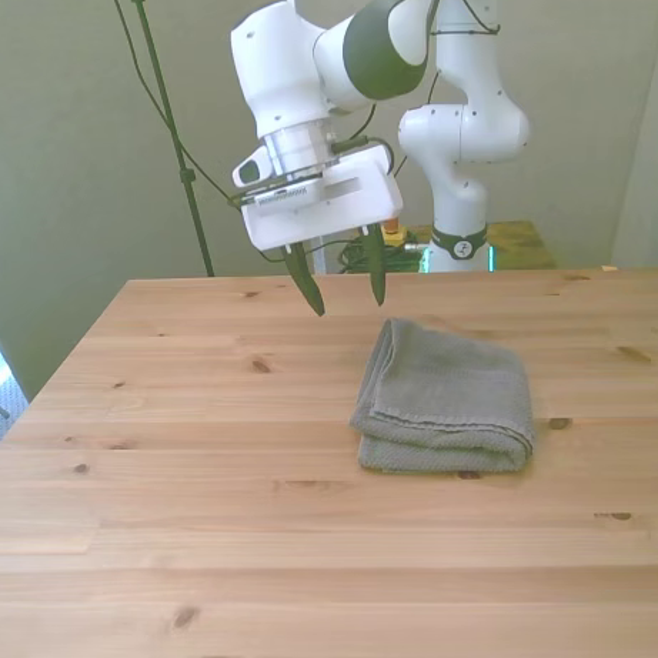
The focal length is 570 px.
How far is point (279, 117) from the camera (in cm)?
61.7
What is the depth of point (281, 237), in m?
0.70
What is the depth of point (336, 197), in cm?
65.0
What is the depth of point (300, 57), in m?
0.61
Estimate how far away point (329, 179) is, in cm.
64.5
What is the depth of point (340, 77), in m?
0.63
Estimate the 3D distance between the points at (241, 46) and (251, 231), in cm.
21.0
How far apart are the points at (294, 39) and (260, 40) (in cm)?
3.8
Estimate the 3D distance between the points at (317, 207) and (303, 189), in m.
0.03
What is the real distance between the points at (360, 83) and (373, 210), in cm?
13.7
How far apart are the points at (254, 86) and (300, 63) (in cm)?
5.5
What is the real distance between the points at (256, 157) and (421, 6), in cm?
25.1
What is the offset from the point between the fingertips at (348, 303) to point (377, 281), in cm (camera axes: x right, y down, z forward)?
3.6, -2.5, -3.4
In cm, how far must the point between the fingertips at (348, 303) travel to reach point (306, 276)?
6.4
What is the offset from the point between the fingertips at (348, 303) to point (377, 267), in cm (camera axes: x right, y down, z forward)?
3.6, -4.2, -3.5
